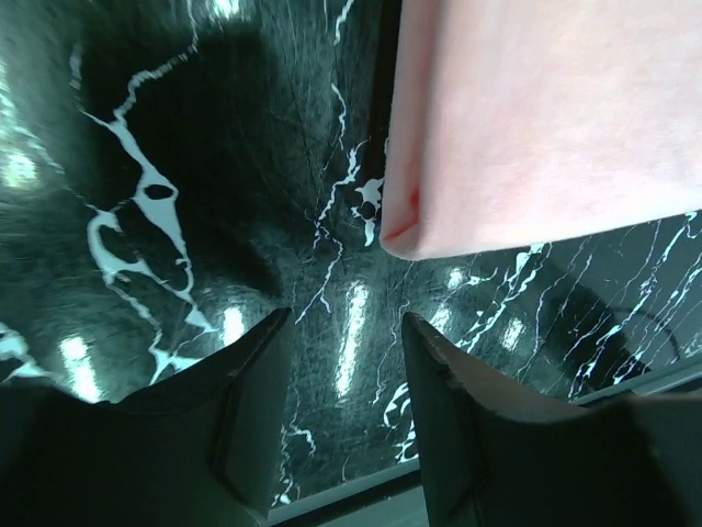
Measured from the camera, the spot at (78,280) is 12.0 centimetres away.
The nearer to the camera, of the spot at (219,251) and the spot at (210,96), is the spot at (210,96).
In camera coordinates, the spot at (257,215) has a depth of 13.2 centimetres.
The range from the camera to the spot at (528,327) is 24.5 centimetres.
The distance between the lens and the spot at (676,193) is 16.7 centimetres.
